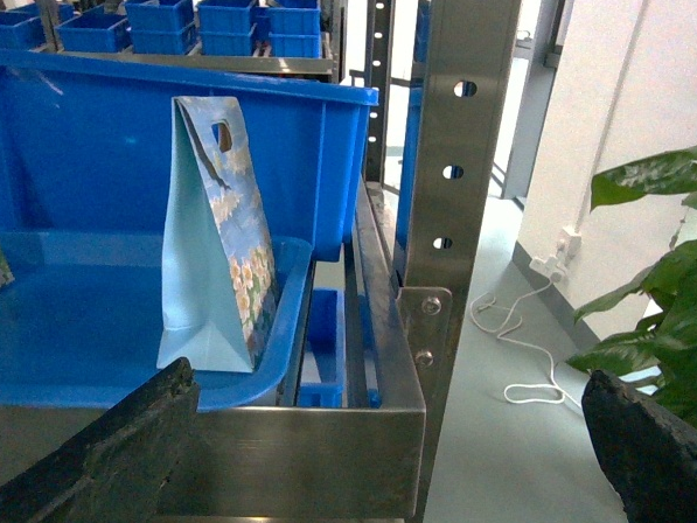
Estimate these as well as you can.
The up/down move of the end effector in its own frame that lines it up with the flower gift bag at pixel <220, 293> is 7.5 centimeters down.
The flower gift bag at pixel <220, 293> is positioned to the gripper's left.
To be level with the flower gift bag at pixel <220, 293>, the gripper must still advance 14.6 centimeters.
